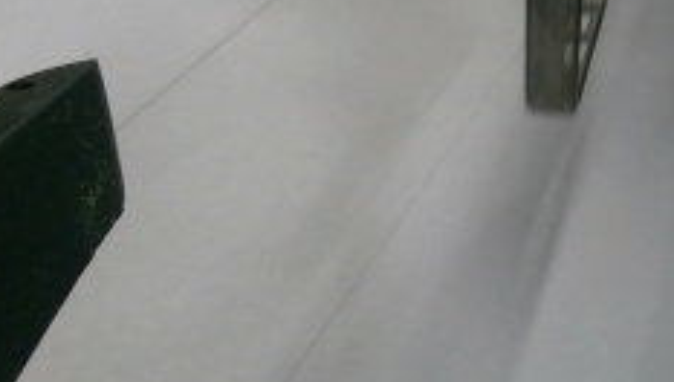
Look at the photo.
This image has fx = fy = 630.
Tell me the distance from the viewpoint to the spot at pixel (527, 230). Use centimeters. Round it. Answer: 20 cm
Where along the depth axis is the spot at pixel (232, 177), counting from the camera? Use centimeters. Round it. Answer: 20 cm
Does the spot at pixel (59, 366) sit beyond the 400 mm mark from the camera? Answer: No
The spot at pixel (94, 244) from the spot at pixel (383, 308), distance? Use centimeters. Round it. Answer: 11 cm
